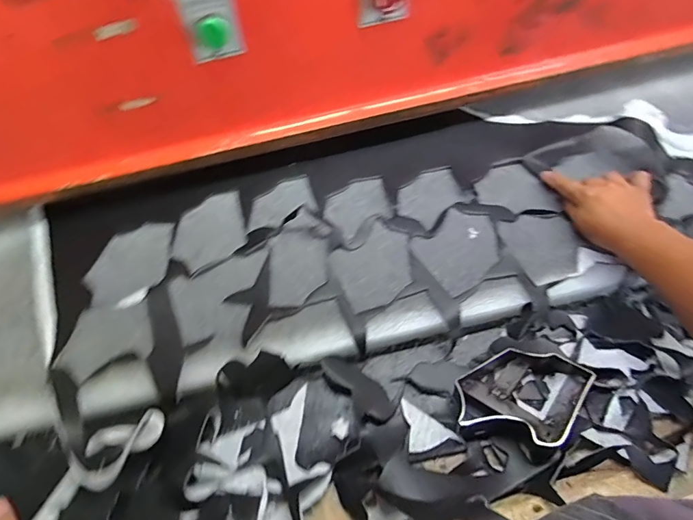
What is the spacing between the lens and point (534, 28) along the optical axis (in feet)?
2.165

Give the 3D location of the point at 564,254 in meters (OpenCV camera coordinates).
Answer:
(0.284, -0.008, 0.596)

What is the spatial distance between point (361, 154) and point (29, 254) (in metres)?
0.532

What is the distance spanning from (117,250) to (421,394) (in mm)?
466

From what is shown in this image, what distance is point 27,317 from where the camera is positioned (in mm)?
556

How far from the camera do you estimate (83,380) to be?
1.651 feet

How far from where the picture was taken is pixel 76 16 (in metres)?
0.526

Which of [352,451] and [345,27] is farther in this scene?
[345,27]

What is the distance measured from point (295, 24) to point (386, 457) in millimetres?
537

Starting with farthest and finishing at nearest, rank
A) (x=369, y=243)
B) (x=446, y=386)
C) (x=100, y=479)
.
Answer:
(x=369, y=243) > (x=446, y=386) > (x=100, y=479)

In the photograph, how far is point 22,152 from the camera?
0.586m

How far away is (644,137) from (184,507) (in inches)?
29.37

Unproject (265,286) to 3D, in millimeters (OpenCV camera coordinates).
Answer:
(-110, 36, 577)

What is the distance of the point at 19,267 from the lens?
59.0 centimetres

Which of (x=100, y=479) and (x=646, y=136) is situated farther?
(x=646, y=136)

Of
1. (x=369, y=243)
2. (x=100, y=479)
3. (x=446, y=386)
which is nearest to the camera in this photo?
(x=100, y=479)

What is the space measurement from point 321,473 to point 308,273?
0.245 m

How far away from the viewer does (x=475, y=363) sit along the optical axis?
550 mm

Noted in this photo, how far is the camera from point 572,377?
1.691 ft

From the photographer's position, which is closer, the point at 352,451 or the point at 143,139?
the point at 352,451

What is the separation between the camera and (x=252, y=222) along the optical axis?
633 mm

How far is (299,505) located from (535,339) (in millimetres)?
340

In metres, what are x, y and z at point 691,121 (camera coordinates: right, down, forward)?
(0.531, -0.214, 0.718)
